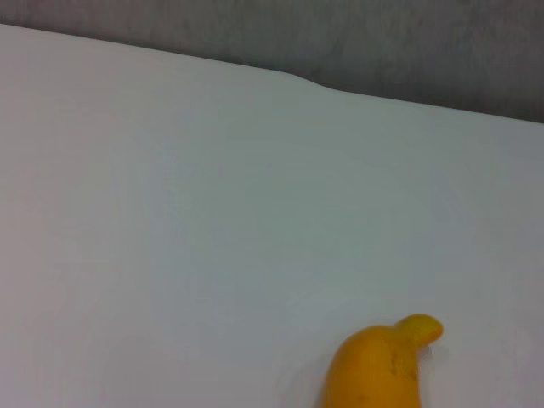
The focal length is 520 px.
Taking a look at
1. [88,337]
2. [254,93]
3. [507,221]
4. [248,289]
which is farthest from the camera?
[254,93]

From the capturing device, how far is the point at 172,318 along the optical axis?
9.52 inches

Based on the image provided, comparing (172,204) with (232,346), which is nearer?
(232,346)

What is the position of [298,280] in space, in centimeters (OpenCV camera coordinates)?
(1.7, 4.0, 27.8)

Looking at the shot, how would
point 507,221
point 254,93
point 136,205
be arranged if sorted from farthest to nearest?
point 254,93, point 507,221, point 136,205

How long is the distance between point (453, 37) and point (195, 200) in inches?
13.32

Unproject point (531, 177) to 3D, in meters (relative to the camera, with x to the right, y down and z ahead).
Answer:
(0.215, -0.024, 0.425)

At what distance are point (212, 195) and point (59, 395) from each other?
15.4 cm

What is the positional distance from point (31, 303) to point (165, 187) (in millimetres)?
112

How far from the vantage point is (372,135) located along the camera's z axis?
17.02 inches

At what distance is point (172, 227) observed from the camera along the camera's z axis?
0.293 meters

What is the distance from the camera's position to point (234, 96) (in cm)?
44.3

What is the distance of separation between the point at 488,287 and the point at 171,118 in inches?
9.73

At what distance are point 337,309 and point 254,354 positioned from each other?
54 mm

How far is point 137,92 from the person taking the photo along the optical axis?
416 millimetres

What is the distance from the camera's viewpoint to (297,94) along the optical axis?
1.537ft

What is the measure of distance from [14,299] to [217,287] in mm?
92

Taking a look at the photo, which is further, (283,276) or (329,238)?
(329,238)

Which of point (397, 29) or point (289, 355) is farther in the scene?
point (397, 29)

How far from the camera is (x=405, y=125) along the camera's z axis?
460 mm

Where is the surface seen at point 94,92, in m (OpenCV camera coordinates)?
(-0.132, -0.088, 0.402)

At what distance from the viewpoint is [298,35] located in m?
0.503

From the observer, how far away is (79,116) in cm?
37.0
